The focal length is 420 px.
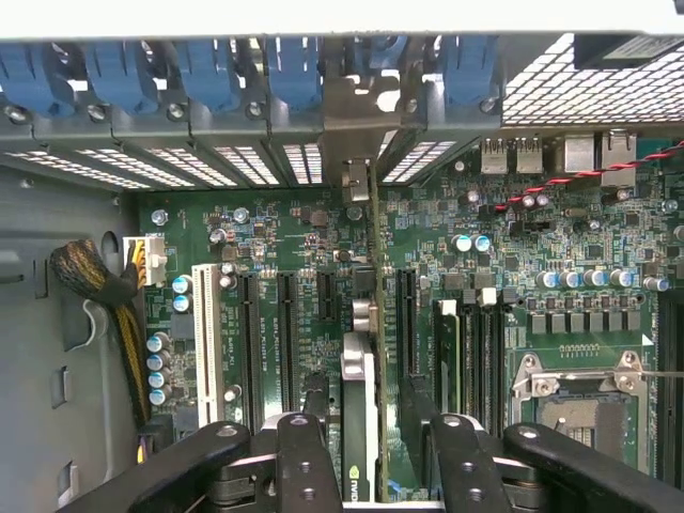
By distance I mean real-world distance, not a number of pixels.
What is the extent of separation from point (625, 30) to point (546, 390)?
197 millimetres

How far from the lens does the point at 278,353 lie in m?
0.221

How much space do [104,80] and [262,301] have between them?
14.1 cm

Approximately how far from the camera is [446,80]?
0.101m

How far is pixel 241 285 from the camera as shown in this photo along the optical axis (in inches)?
8.49

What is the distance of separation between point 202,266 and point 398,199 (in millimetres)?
105

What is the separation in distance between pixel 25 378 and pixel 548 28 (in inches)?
7.02

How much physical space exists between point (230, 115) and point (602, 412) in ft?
0.789

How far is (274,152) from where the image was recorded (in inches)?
5.25

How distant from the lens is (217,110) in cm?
10.6

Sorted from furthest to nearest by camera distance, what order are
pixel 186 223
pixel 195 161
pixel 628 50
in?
pixel 186 223 > pixel 195 161 > pixel 628 50

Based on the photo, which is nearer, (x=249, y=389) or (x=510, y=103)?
(x=510, y=103)

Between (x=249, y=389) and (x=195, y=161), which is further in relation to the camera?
(x=249, y=389)

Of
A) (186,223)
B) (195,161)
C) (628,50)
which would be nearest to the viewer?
(628,50)

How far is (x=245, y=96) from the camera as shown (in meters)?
0.107

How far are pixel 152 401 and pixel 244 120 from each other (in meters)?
0.166

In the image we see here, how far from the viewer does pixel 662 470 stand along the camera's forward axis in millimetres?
231

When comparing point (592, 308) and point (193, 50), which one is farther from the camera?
point (592, 308)

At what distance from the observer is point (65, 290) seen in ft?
0.542

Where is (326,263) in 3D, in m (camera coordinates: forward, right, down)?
(0.221, -0.008, 0.001)

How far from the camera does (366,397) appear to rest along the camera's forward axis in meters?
0.152

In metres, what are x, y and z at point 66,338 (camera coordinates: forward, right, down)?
(0.165, -0.109, 0.030)

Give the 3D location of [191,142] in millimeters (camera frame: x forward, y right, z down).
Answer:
(118, -42, -34)
